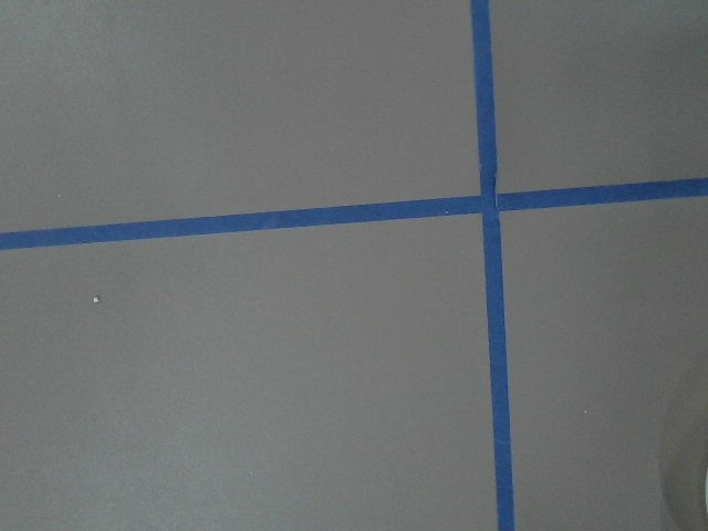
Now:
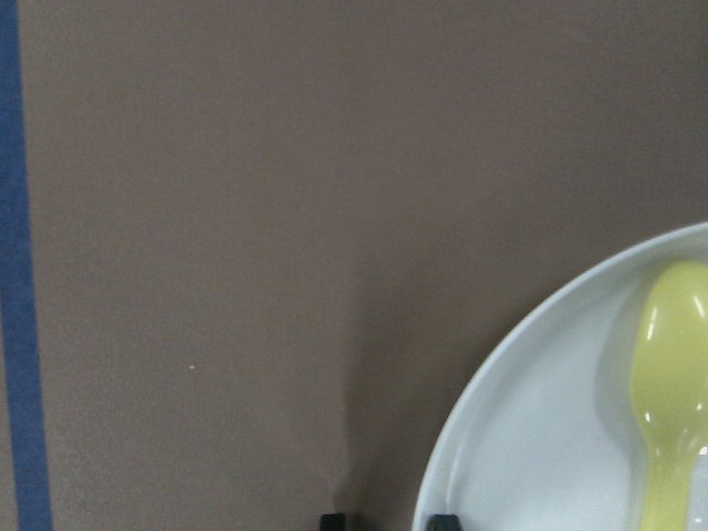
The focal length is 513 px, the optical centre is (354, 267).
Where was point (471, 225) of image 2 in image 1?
out of view
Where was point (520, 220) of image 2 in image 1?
out of view
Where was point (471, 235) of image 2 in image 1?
out of view
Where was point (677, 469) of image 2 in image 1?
out of view
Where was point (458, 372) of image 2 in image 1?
out of view
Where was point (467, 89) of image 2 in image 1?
out of view
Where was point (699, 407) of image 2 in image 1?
out of view
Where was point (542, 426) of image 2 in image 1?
out of view
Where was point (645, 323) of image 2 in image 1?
out of view
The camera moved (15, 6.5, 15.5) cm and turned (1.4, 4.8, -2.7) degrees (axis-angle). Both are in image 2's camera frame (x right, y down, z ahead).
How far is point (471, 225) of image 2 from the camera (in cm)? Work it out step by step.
Match in image 1: out of view, so can't triangulate
Estimated depth ≈ 15.4 cm
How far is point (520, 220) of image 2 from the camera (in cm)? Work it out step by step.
Match in image 1: out of view, so can't triangulate
Estimated depth ≈ 15.4 cm
